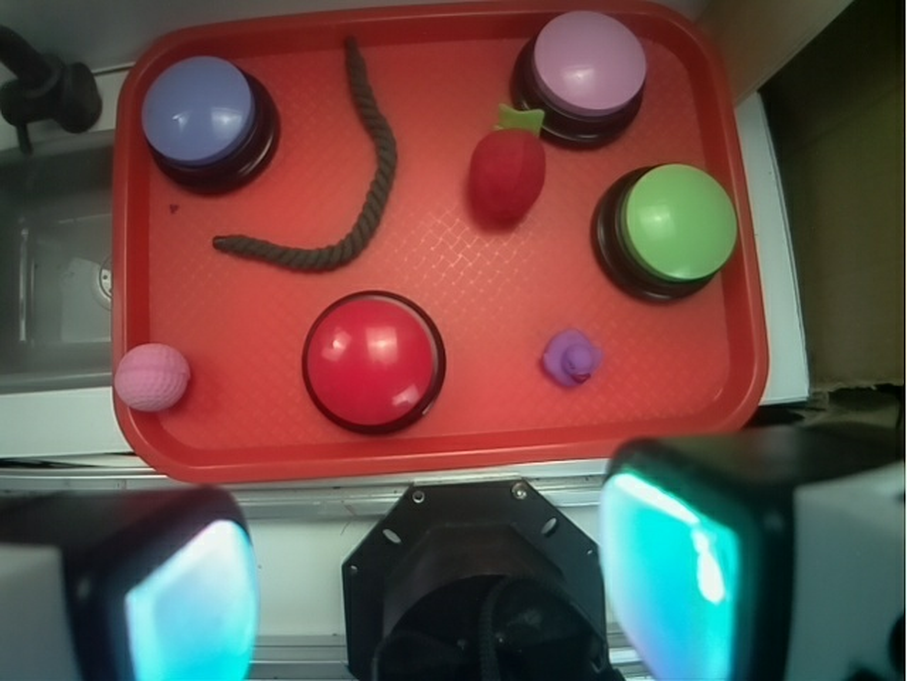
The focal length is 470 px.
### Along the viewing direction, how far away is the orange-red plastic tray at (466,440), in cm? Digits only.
27.8

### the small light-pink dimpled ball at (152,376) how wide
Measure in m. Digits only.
0.041

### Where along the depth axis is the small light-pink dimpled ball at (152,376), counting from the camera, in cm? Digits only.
25.5

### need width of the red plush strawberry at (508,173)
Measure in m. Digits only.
0.045

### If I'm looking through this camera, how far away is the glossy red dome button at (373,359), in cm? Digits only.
25.0

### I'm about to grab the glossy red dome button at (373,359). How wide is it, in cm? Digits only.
7.9

